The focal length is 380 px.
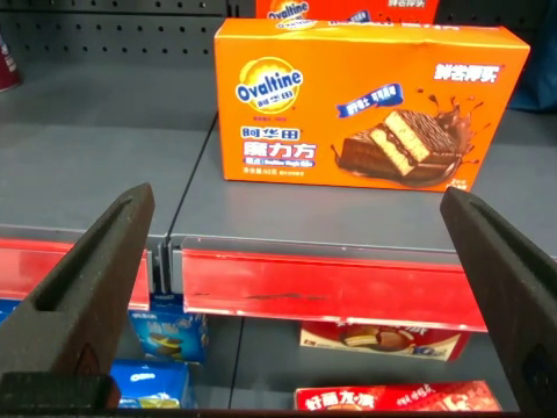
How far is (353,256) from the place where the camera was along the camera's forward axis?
0.776 ft

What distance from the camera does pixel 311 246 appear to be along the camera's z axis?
238 millimetres

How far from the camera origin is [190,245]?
0.791ft

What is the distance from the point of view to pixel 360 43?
0.23m

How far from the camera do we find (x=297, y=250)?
0.782 ft

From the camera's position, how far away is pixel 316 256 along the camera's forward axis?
23.8 cm
